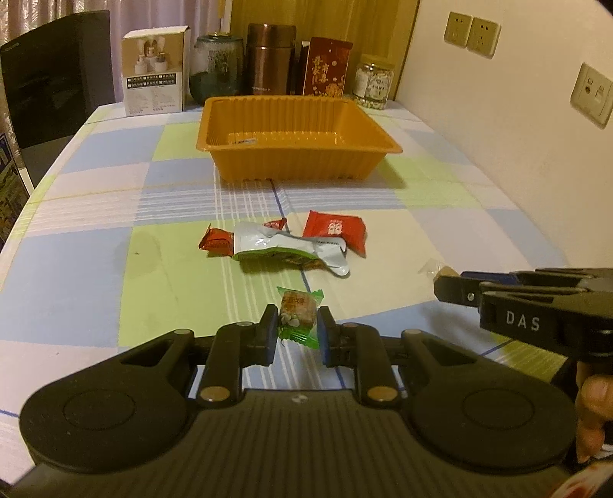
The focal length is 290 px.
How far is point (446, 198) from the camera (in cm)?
41.8
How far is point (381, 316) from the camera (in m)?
0.252
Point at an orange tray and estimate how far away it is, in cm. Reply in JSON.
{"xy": [299, 169], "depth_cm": 37.2}
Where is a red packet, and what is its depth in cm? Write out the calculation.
Location: (334, 230)
Opposite edges: (307, 218), (366, 238)
Apparent span = sqrt((366 - 307)^2 + (238 - 218)^2) = 62 px
True span ≈ 6.9 cm
Distance from the camera = focal length * true span / apparent span = 290 * 6.9 / 62 = 32.3 cm
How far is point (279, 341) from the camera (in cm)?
22.4
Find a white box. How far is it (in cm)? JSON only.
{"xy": [155, 77], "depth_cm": 45.7}
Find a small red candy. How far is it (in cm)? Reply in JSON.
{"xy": [217, 242], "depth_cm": 27.0}
